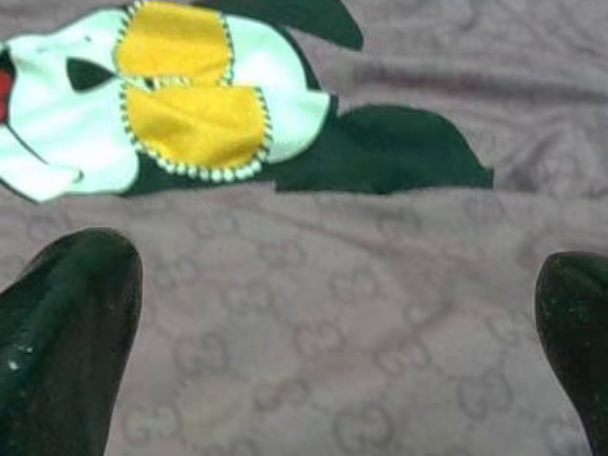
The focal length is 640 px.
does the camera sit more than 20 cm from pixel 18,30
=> yes
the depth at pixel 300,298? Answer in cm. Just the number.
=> 21.2
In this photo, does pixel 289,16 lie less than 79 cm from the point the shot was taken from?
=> yes
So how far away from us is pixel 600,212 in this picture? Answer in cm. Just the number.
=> 26.3
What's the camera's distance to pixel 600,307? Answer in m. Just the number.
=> 0.083
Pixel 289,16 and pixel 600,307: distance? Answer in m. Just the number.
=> 0.347
